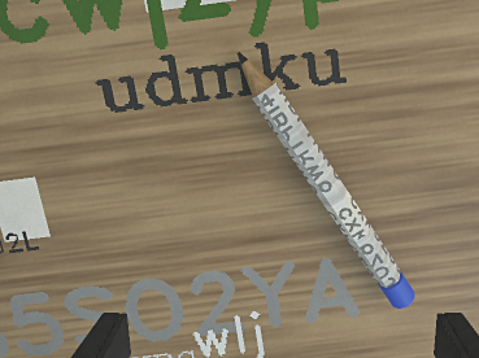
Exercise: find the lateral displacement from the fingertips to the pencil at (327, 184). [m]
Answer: Compared with the fingertips, the pencil at (327, 184) sits off to the side by 0.018 metres right.
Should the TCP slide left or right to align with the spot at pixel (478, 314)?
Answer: Relative to my fingers, the spot at pixel (478, 314) is on my right.
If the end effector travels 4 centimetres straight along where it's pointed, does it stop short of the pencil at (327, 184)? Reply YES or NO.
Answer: YES
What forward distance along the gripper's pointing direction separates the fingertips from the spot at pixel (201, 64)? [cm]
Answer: Along where the gripper points, the separation between its tips and the spot at pixel (201, 64) is 8.3 centimetres.
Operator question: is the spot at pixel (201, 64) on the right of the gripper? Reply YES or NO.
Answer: NO
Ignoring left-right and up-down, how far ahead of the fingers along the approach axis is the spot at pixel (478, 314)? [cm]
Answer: The approach depth from the fingertips to the spot at pixel (478, 314) is about 8.4 centimetres.
